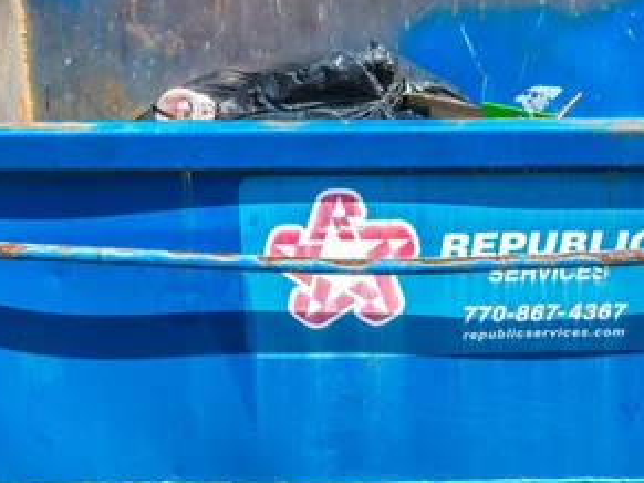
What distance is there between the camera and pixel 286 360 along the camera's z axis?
3153mm

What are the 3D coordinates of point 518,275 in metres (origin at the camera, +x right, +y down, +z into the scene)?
(0.39, 0.07, 3.04)

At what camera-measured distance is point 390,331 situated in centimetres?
311

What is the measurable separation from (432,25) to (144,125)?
170cm

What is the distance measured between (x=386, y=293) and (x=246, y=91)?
1.35 meters

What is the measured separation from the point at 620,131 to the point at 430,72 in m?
1.63

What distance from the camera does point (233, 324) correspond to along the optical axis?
10.2 ft

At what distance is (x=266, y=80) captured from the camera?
4295 millimetres

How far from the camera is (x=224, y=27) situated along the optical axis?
4537mm

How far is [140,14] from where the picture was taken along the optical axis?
4.53m

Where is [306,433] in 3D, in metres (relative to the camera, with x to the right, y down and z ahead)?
(-0.03, 0.40, 3.22)

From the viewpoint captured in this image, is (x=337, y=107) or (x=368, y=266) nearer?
(x=368, y=266)

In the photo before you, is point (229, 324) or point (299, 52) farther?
point (299, 52)

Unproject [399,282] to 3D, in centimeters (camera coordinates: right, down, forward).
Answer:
(16, 8, 306)

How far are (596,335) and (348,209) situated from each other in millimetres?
577

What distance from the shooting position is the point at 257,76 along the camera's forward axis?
4.34 m

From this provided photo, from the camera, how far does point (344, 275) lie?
9.94 feet

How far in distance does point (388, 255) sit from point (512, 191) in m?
0.28

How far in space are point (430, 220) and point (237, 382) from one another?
0.53 metres

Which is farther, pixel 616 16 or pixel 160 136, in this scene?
pixel 616 16

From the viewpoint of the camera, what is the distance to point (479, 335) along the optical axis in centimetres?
311
